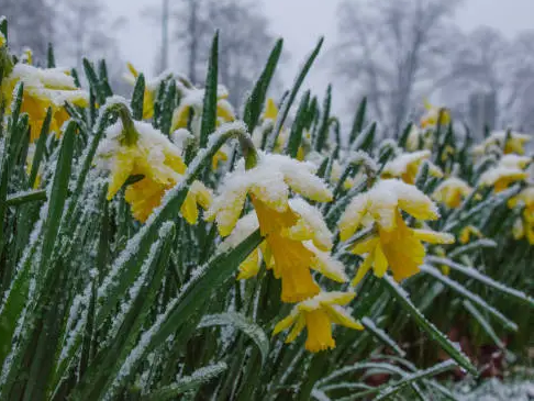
Input: Which is the closer of the two, the green grass blade at (x=210, y=95) or the yellow petal at (x=120, y=171)?
Output: the yellow petal
Input: Estimate the distance between the camera and the surface at (x=73, y=246).
Output: about 430 mm
Input: I'd like the distance from the camera to the snow-covered flower at (x=281, y=220).
Output: about 399 mm
Input: Work out how far the snow-covered flower at (x=281, y=220) is from the green grass blade at (x=210, y=95).
Output: about 184 mm
Input: Give me the depth of the daffodil stem bent at (x=98, y=137).
Output: about 412 mm
